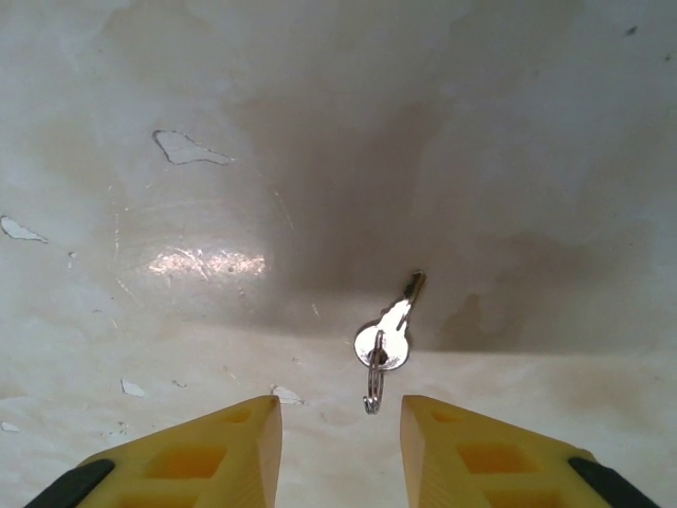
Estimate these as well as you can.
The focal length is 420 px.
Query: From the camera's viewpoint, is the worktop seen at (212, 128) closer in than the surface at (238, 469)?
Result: no
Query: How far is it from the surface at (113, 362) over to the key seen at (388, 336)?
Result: 81 mm
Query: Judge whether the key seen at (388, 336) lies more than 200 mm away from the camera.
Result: no
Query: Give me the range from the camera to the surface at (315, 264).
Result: 99 mm
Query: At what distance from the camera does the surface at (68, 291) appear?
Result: 111 mm
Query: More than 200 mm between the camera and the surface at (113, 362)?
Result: no
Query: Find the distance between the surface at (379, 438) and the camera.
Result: 123 mm
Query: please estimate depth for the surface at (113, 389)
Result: 127 mm
